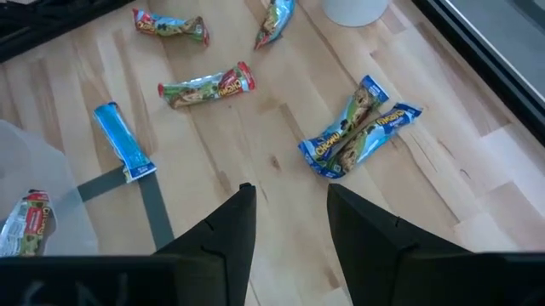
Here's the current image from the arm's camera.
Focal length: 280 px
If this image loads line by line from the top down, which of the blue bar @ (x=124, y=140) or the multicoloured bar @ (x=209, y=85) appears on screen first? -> The multicoloured bar
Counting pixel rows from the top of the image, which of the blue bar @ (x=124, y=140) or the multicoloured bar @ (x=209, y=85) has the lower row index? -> The multicoloured bar
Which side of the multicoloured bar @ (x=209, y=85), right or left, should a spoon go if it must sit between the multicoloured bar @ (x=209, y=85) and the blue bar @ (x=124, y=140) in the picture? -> Left
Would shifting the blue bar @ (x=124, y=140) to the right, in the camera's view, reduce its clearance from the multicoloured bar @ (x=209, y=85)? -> Yes
